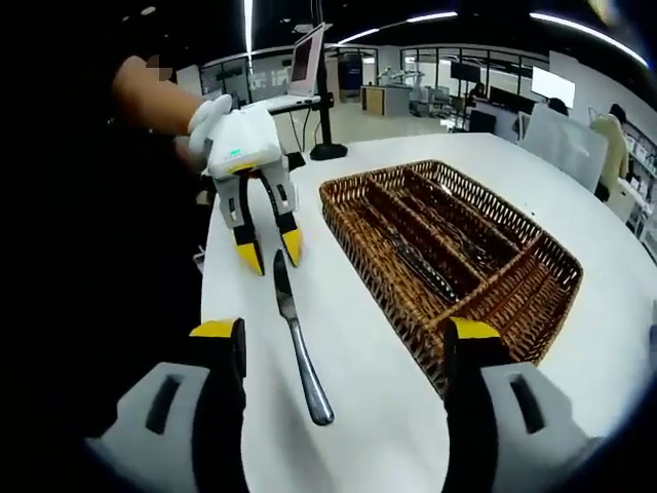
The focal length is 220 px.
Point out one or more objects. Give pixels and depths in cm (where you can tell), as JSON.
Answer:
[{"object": "stand", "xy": [325, 118], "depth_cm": 75.0}, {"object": "knife", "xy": [295, 334], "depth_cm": 19.9}, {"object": "wicker slotted tray", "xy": [534, 262]}]

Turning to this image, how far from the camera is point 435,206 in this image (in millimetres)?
334

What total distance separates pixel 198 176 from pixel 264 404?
1.047 meters

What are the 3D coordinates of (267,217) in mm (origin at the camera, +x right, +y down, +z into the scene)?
(-125, -20, 364)

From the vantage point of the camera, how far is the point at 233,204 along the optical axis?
22.9cm

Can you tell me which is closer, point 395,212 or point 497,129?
point 395,212

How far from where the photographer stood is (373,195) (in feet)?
1.144

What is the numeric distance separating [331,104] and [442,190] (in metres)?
0.604

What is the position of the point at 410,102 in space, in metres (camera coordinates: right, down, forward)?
(1.821, -3.265, 4.713)

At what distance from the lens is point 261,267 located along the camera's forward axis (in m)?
0.259

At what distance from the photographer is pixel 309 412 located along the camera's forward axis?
13.6cm

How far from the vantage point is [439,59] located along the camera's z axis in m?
4.005

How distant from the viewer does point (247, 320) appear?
0.212 metres

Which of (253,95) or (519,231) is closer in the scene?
(519,231)

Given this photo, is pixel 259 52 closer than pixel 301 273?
No

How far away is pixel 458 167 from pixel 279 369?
1.855 ft

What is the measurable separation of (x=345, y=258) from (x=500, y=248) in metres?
0.209

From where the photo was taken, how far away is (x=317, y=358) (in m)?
0.179
